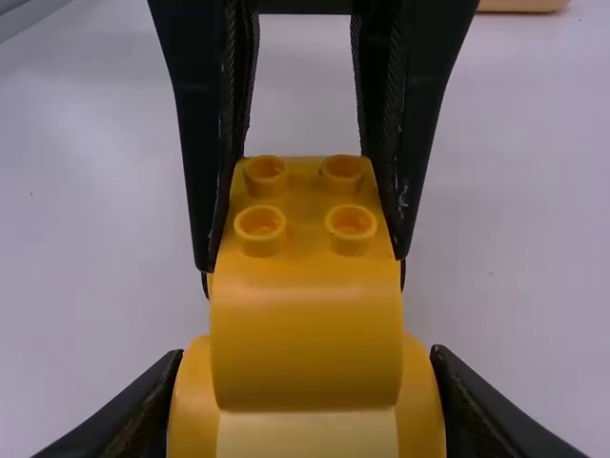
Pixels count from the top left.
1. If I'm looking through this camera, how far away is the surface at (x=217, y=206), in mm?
71 millimetres
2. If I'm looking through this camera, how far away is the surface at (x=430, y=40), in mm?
64 millimetres
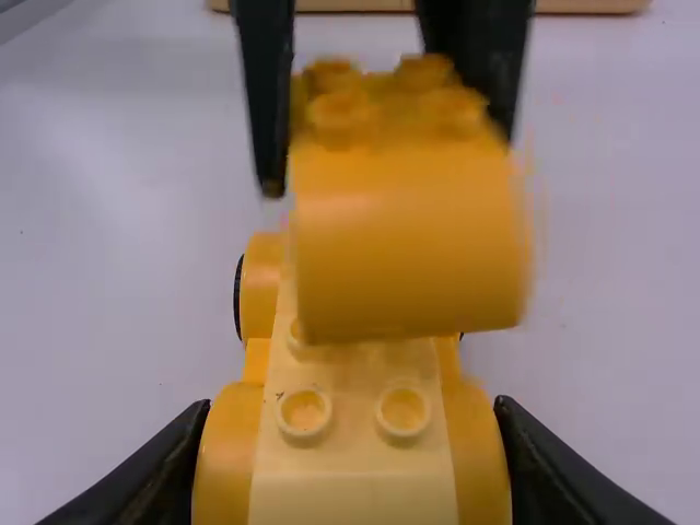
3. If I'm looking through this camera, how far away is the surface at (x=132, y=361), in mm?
123 millimetres
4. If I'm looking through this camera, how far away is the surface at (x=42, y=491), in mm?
100 millimetres
